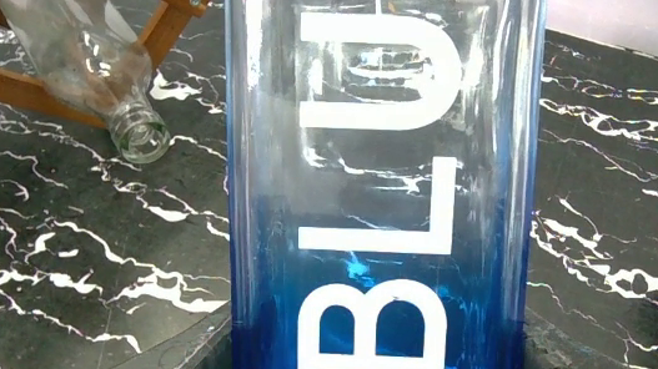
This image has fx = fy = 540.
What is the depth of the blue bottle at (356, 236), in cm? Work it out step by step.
Actual size ≈ 5.6 cm
Edge pixels: (232, 236), (527, 236)
Apparent size = 527 - 232 = 295 px
Distance from the camera = focal length × actual size / apparent size = 540 × 5.6 / 295 = 10.3 cm
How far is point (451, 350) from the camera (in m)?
0.103
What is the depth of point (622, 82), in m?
0.488
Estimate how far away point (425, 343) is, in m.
0.103
